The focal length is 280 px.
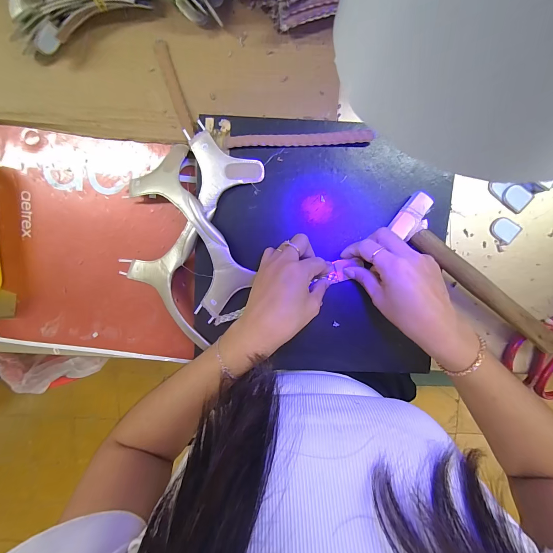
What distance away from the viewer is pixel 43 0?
0.314m

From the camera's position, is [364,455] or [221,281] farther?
[221,281]

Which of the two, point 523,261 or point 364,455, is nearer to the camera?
point 364,455

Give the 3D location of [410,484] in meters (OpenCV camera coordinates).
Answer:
(0.088, 0.136, 0.184)

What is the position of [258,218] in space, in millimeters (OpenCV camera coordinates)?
(-21, -71, 345)

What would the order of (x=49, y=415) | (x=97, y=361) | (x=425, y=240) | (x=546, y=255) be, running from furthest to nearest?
1. (x=49, y=415)
2. (x=97, y=361)
3. (x=546, y=255)
4. (x=425, y=240)

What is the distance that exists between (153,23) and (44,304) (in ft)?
1.290

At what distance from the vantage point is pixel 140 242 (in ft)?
1.247

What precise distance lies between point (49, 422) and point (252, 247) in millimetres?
1587

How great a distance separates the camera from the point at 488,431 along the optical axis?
0.301 meters

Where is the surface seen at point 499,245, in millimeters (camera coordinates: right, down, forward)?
(283, -39, 357)

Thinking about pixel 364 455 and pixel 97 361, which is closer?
pixel 364 455

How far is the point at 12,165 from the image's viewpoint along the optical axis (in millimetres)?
372

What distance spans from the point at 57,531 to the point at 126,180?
35.1cm

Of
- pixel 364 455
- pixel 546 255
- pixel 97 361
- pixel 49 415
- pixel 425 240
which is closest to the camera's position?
pixel 364 455

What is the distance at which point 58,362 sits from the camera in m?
0.824

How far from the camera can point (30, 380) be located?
79.0 centimetres

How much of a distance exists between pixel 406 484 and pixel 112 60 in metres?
0.527

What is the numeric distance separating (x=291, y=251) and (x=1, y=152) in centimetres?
41.1

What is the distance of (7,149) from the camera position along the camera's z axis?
37.0 centimetres

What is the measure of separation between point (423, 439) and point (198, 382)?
0.207 metres

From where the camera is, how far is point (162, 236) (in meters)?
0.378

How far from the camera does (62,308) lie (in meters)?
0.393
